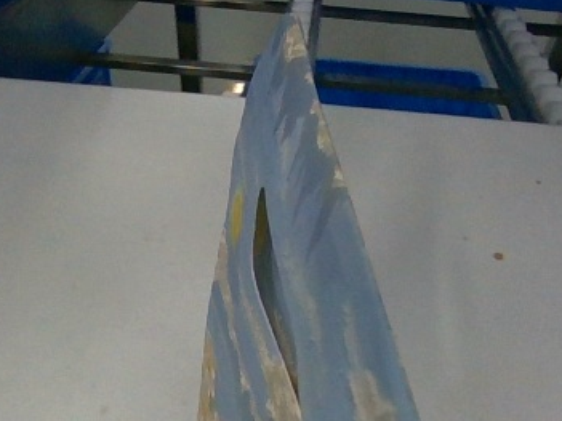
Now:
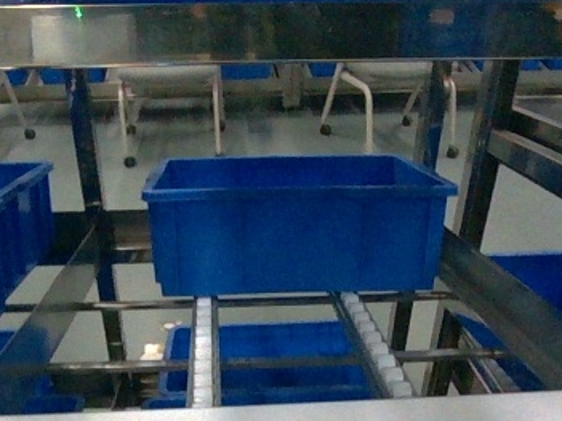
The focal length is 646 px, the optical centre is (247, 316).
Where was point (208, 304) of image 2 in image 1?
[310, 1]
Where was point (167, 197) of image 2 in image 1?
out of view
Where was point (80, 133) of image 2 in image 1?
out of view
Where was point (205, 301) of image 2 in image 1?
out of view
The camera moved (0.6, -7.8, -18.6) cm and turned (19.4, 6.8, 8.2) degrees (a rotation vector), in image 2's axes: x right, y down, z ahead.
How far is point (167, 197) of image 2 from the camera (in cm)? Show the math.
Same point in image 1: out of view, so can't triangulate
Depth ~ 94.2 cm
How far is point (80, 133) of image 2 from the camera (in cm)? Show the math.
Same point in image 1: out of view, so can't triangulate
Depth ~ 115.9 cm
